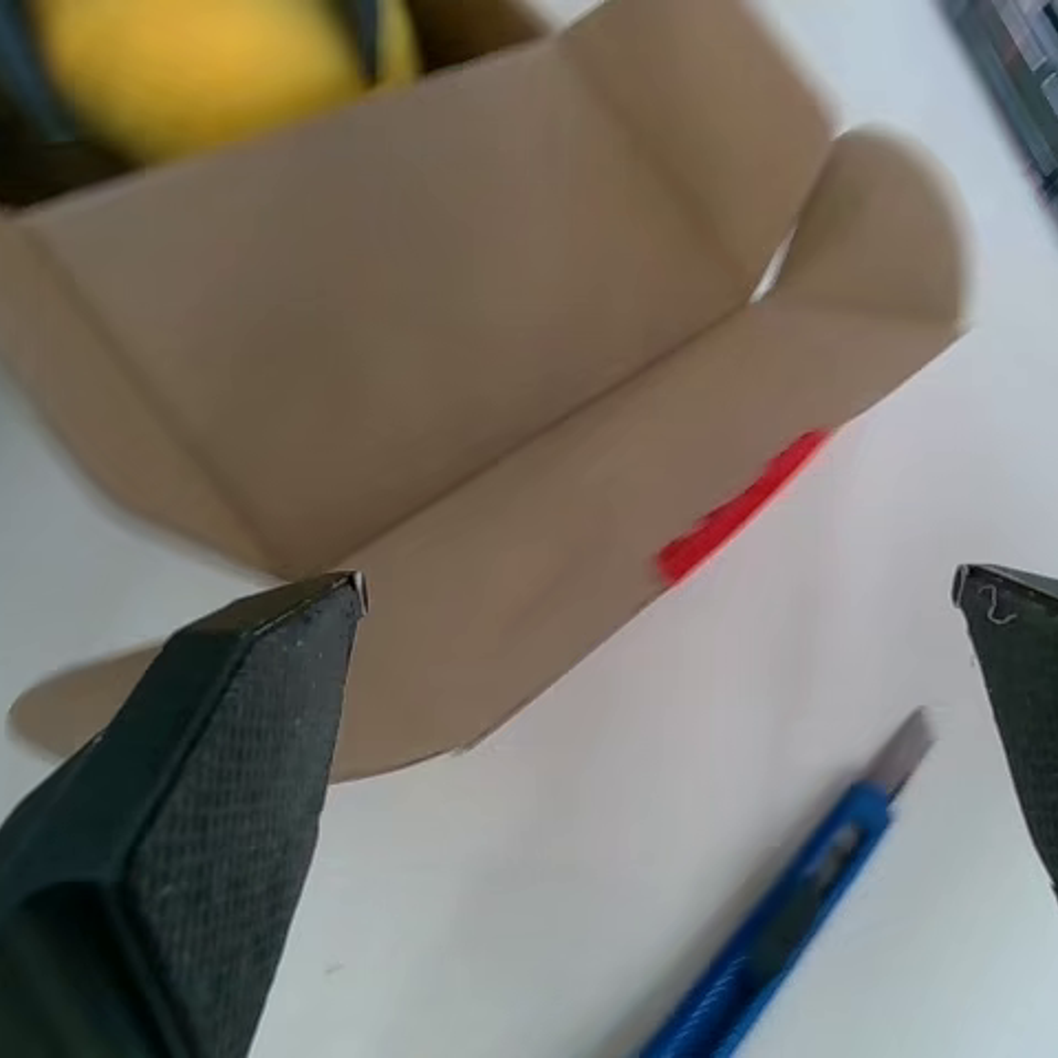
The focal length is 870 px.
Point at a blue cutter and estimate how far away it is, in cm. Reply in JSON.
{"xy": [783, 926], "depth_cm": 19.5}
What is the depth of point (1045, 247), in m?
0.366
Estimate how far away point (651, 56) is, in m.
0.235
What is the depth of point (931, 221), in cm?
21.5
